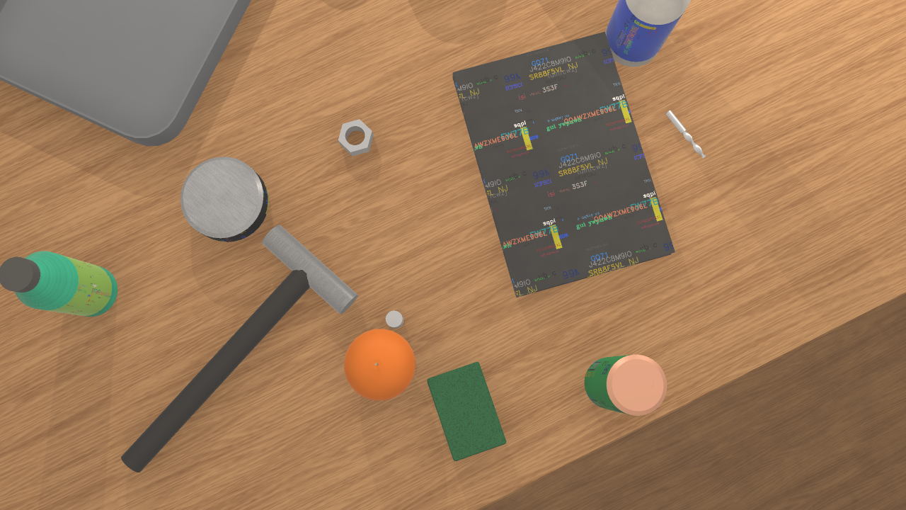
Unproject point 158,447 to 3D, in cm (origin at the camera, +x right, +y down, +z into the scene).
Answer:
(-29.3, 19.2, 83.2)

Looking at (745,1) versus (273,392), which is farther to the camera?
(745,1)

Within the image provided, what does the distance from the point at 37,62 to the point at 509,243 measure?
0.547 meters

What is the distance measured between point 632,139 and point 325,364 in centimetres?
39.8

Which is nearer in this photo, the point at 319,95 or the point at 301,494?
the point at 301,494

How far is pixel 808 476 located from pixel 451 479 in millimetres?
981

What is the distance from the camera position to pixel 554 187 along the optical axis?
34.31 inches

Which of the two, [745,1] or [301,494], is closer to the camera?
[301,494]

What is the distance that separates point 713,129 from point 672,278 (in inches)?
6.62

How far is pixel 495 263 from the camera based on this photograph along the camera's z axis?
877 mm

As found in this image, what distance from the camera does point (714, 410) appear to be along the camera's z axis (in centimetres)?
156.5

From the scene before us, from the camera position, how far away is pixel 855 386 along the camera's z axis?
1.571 meters

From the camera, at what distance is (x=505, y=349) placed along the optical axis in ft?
2.837

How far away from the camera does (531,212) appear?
0.868m

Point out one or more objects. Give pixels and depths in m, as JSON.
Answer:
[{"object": "nut", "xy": [348, 130], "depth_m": 0.886}, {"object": "sponge", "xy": [466, 411], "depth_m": 0.830}]

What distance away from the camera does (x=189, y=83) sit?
2.958 feet

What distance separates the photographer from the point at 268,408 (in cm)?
85.7

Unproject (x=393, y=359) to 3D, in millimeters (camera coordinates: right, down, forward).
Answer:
(-57, 100, 801)
